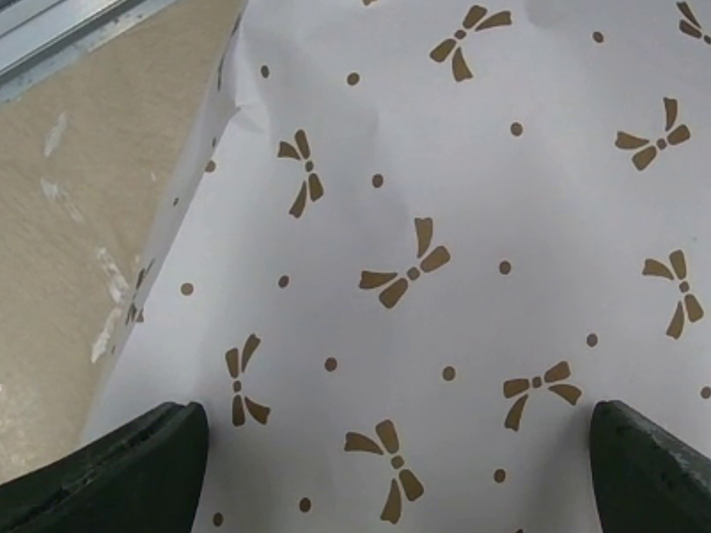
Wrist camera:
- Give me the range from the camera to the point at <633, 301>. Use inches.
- 5.6 in.
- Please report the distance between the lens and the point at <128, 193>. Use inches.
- 9.7 in.
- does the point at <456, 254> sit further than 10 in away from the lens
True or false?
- False.
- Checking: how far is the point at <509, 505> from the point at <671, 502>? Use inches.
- 1.8 in.
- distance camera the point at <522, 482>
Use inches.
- 5.5 in.
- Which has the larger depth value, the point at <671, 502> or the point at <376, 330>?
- The point at <376, 330>.
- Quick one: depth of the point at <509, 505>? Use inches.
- 5.4 in.
